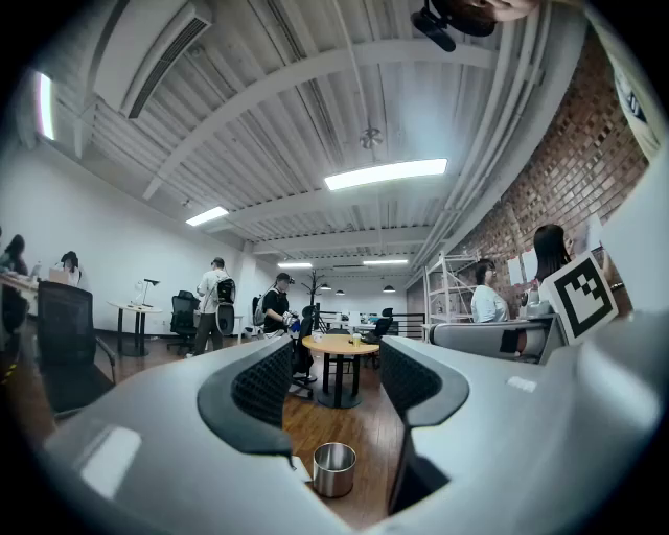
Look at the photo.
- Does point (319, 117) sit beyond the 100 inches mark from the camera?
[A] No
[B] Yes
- [A] No
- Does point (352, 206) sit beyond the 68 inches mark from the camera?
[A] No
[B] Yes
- [B] Yes
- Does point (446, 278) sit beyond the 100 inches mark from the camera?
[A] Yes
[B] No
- [B] No
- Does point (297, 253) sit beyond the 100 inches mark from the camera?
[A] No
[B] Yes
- [B] Yes
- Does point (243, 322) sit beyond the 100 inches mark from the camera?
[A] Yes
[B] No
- [A] Yes
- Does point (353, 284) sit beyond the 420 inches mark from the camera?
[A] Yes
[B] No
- [B] No
